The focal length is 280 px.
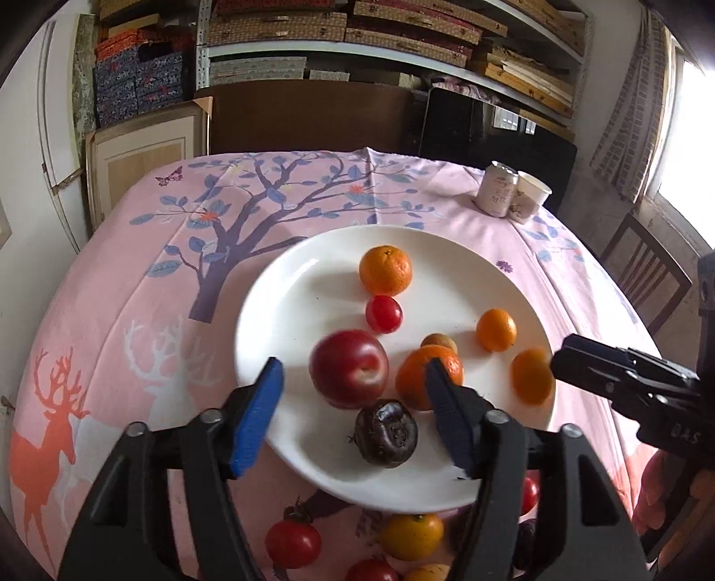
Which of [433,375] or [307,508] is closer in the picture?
[433,375]

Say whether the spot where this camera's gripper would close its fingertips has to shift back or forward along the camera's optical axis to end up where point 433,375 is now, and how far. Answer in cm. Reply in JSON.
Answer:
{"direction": "back", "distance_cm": 2.3}

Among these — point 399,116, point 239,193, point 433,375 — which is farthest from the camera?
point 399,116

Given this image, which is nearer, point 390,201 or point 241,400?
point 241,400

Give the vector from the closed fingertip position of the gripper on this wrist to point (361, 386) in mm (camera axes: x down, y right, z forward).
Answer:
(16, 4, 16)

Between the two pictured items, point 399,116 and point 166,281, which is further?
point 399,116

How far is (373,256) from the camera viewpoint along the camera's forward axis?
23.1 cm

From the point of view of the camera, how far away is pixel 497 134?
0.963 metres

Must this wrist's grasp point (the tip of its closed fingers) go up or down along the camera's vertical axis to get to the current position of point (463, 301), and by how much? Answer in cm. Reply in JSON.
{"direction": "up", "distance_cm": 2.8}

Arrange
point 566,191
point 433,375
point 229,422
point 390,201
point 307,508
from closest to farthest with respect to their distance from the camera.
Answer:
point 229,422
point 433,375
point 307,508
point 390,201
point 566,191

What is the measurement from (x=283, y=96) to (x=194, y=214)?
851mm

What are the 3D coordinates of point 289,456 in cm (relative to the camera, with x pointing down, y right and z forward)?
(8.6, -3.4, 12.4)

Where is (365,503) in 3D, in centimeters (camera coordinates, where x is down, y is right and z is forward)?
(10.6, 0.6, 11.0)

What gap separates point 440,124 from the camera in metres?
0.933

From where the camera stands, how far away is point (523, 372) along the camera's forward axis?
16.4 centimetres

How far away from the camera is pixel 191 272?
249 millimetres

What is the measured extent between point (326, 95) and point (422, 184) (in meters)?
0.748

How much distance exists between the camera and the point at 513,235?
39.9 centimetres

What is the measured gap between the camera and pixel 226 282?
24.8 cm

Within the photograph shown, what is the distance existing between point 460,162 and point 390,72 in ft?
1.681

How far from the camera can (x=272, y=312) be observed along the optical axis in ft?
0.681

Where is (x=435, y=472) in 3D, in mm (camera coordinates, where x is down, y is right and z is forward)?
(114, 53, 145)

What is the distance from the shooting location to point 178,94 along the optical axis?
0.760 m

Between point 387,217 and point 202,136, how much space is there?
0.925m

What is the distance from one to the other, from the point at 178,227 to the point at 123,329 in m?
0.167

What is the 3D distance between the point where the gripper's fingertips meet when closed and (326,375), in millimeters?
26

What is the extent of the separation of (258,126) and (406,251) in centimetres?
98.6
